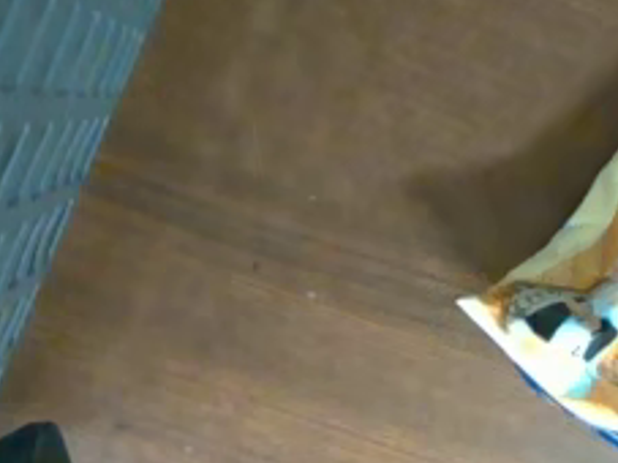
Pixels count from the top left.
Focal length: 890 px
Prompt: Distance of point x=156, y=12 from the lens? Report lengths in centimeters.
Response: 41.1 cm.

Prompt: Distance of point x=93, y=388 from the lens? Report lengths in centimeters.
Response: 44.8 cm.

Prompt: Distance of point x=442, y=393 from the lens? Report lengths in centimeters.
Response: 43.5 cm.

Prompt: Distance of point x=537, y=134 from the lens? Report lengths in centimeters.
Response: 41.9 cm.

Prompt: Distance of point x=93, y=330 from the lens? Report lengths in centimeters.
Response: 44.6 cm.

